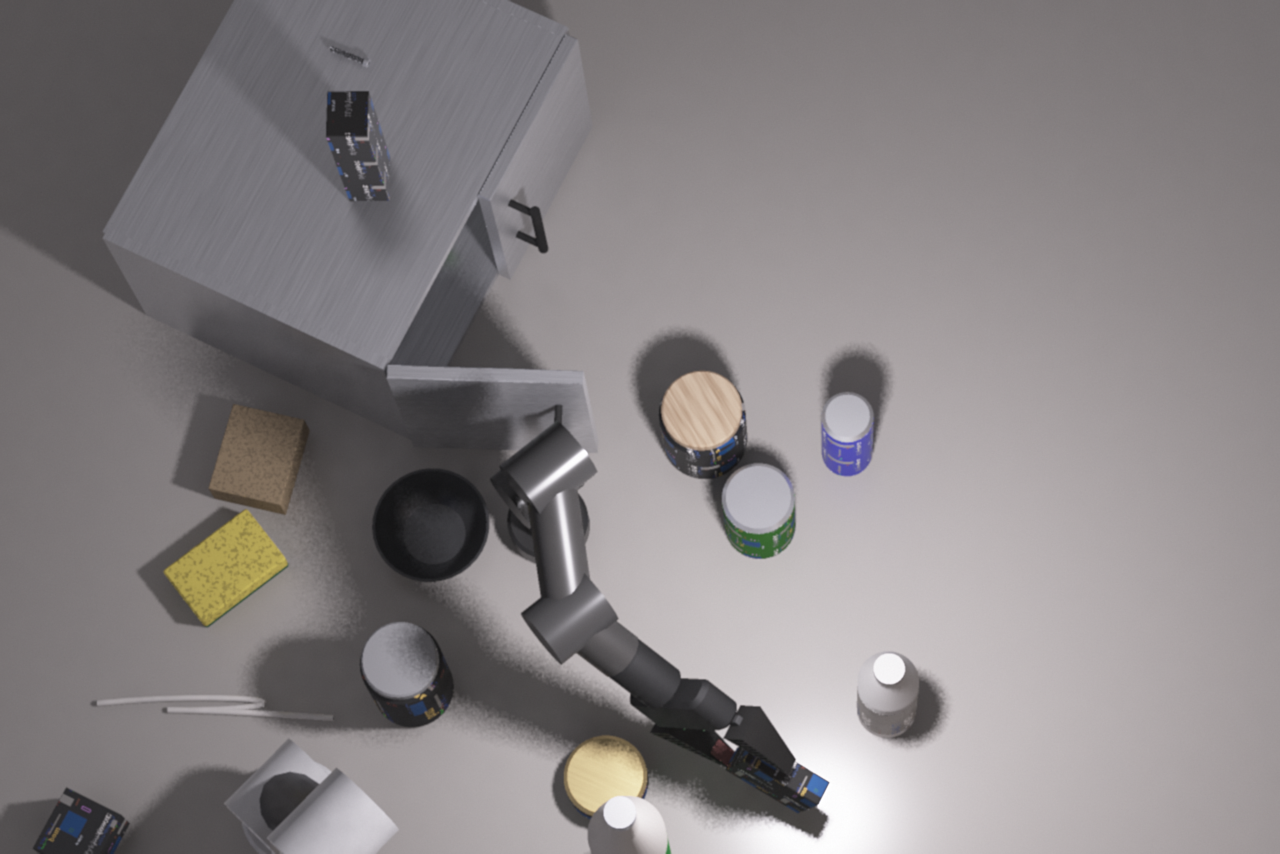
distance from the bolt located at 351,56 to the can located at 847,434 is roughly 2.1 ft
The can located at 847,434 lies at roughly 11.8 ft from the camera.
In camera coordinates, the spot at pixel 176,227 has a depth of 11.8 ft.
